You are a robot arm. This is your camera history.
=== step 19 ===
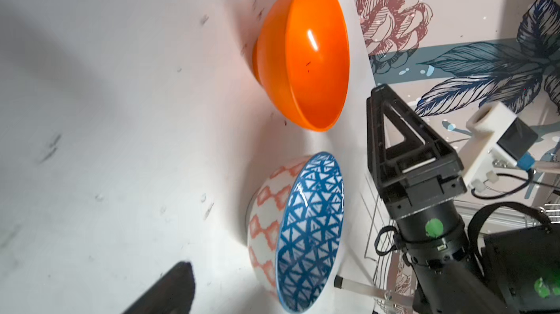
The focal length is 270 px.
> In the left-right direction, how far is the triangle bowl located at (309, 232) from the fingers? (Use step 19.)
Left by 0.003 metres
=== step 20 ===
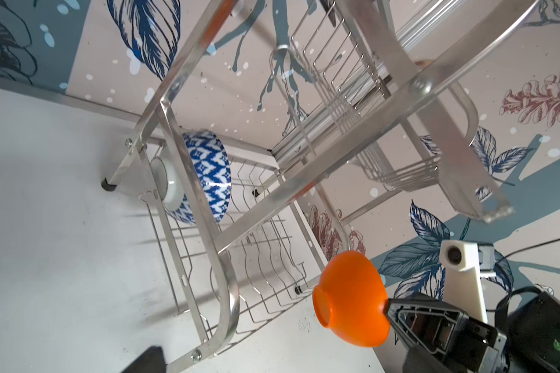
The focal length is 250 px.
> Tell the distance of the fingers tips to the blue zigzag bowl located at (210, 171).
0.212 metres
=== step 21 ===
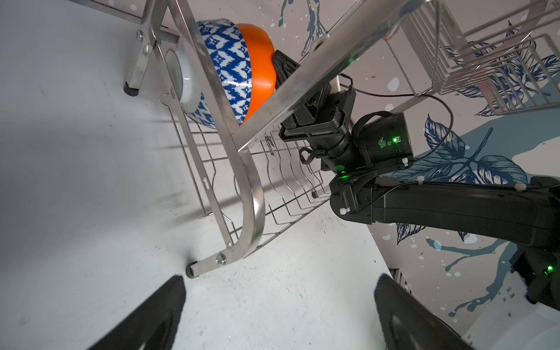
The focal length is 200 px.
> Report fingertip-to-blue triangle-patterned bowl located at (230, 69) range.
0.176 metres
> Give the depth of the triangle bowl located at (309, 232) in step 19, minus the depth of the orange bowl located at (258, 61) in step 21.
0.063 metres
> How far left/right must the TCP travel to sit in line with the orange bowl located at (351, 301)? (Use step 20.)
Right by 0.079 metres
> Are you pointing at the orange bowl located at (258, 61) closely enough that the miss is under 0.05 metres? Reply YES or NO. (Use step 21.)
NO
